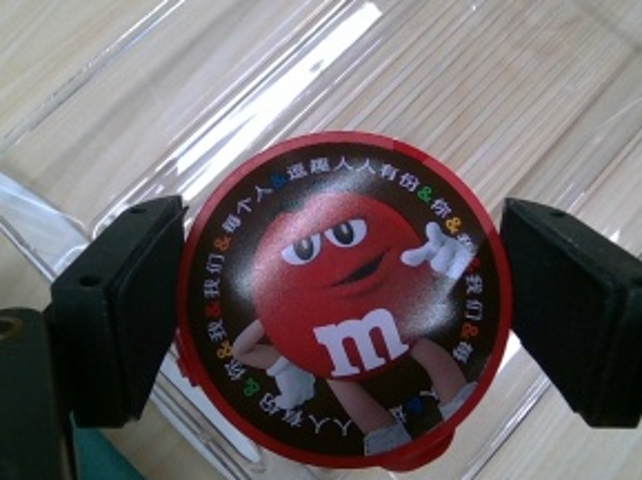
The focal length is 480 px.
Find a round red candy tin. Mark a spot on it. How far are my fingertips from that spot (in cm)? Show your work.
Where the fingertips would meet: pixel (354, 239), depth ≈ 11.2 cm
Round red candy tin: pixel (345, 278), depth ≈ 8.3 cm
Ahead = object depth - fingertip depth = 8.3 - 11.2 = -2.9 cm
Right of the fingertips ≈ -0.4 cm
Down from the fingertips ≈ 0.6 cm
Total distance = √(ahead² + right² + down²) = √((-2.9)² + (-0.4)² + 0.6²) = 3.0 cm
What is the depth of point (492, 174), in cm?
22.5
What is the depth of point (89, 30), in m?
0.24
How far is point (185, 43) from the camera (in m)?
0.24
